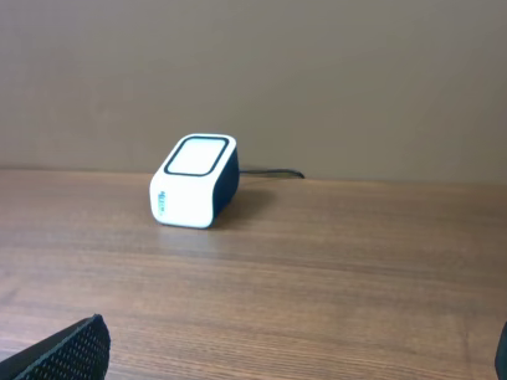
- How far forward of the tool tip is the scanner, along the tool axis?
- Something like 38.7 centimetres.
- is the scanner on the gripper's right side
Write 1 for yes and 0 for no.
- 0
